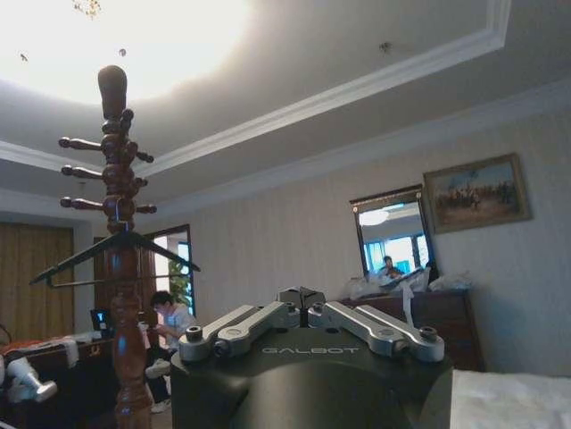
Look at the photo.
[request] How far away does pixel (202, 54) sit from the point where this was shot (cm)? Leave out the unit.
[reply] 232.9
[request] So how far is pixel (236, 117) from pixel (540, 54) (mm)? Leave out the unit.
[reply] 2434
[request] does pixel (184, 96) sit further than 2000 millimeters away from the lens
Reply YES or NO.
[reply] YES
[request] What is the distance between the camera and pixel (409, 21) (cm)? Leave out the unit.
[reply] 224.2
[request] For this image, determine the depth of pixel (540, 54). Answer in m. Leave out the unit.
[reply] 2.565
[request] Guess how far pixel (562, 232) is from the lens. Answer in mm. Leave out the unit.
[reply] 2911
